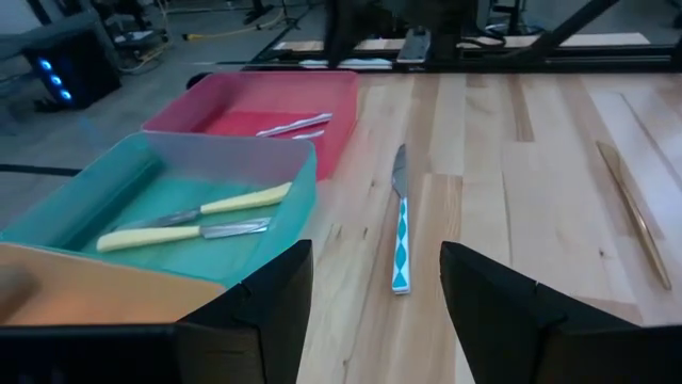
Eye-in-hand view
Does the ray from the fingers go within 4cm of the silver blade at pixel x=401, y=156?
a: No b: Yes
a
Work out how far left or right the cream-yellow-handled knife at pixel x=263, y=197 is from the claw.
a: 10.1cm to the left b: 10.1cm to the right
a
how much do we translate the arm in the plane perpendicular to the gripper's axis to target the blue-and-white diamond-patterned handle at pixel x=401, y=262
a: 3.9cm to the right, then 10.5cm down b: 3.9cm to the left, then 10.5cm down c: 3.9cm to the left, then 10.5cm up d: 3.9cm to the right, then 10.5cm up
a
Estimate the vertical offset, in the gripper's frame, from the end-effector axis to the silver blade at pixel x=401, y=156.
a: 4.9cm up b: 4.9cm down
b
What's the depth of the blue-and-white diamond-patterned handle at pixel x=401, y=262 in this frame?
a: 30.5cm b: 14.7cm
a
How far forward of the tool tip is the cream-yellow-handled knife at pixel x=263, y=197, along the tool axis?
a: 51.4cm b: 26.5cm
b
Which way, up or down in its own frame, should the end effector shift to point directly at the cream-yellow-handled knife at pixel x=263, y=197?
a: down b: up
a
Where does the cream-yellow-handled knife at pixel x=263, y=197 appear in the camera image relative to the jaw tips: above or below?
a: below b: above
b
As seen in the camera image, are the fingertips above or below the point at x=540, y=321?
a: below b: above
b
